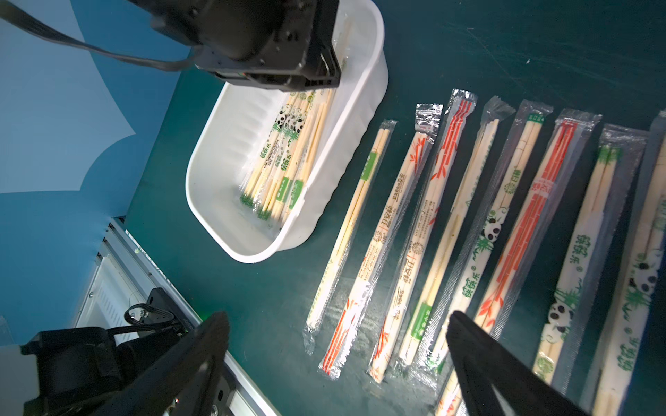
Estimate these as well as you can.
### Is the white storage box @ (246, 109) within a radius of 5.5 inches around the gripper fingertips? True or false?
False

